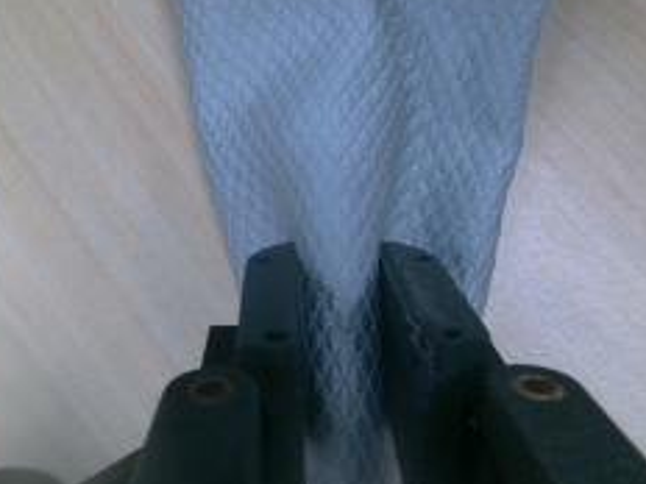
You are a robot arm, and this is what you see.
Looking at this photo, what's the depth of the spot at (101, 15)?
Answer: ~13.3 cm
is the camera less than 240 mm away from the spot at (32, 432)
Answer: yep
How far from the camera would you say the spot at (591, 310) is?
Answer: ~11.5 cm
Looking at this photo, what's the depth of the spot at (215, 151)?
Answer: ~10.9 cm
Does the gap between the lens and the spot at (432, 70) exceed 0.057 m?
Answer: yep
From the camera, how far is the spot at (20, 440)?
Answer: ~11.9 cm
